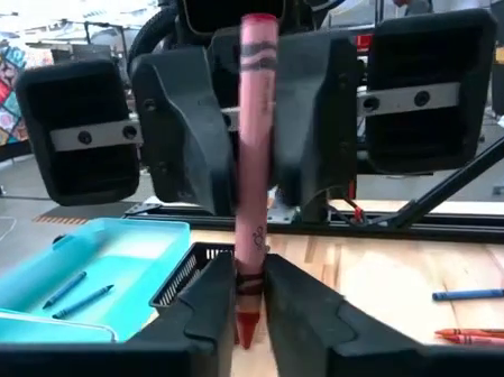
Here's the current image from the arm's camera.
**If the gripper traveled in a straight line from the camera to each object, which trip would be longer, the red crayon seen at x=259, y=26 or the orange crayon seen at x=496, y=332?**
the orange crayon

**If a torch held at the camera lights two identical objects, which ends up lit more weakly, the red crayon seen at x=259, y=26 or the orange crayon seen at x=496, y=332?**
the orange crayon

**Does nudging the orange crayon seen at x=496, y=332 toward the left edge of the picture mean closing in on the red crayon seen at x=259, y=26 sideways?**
yes

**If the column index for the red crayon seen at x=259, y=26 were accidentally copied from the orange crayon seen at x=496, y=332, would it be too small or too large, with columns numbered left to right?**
too large

